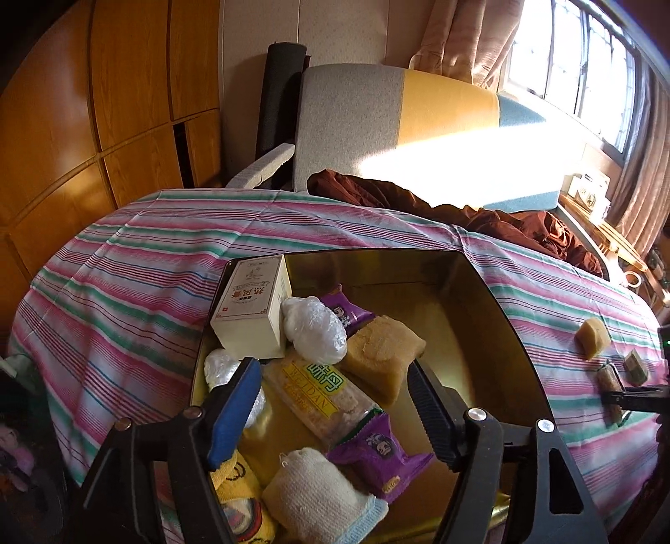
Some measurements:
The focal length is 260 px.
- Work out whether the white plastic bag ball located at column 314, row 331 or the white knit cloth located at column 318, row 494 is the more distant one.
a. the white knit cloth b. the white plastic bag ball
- b
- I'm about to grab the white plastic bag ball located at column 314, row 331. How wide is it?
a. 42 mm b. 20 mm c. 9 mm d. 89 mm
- a
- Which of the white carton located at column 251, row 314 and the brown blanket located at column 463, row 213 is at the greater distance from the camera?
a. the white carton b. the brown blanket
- b
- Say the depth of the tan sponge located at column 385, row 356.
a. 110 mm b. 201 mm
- b
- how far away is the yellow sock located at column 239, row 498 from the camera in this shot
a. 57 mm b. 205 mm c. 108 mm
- c
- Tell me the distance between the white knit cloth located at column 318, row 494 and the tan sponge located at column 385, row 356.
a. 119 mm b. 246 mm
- a
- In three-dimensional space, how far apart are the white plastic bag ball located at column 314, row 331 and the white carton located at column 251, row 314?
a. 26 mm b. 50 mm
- b
